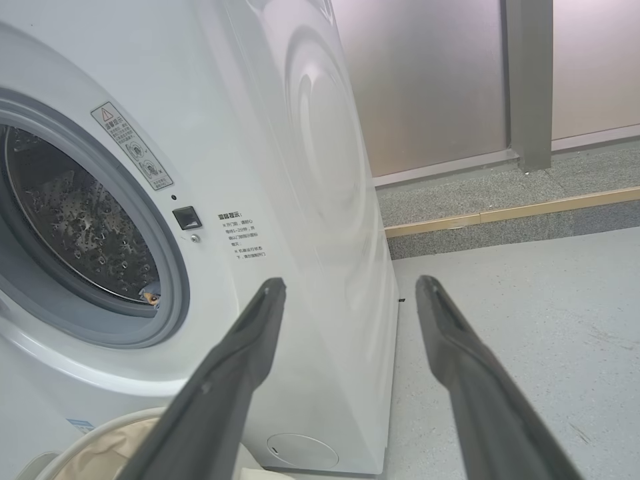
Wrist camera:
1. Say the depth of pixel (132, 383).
~50.7 cm
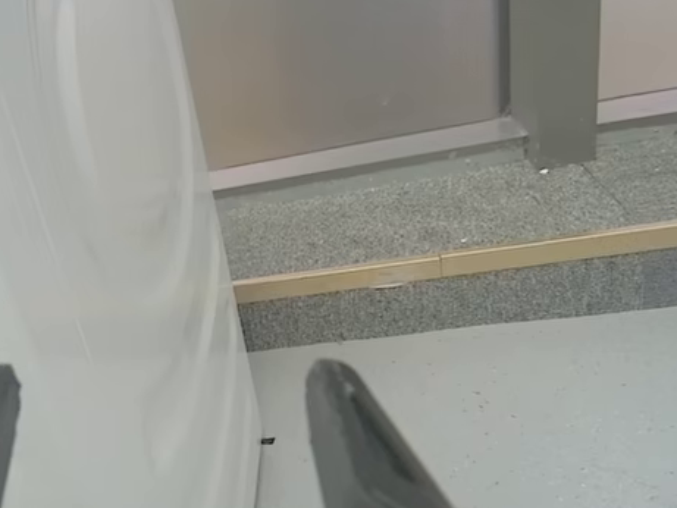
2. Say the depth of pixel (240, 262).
~103.7 cm
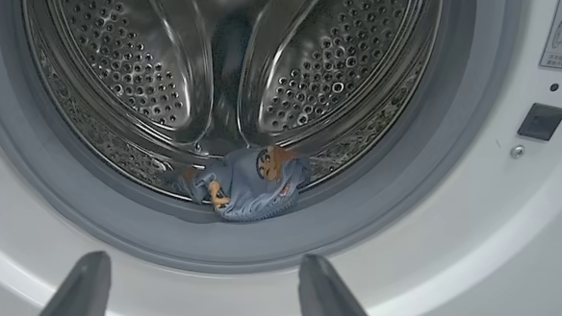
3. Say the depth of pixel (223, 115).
~39.6 cm
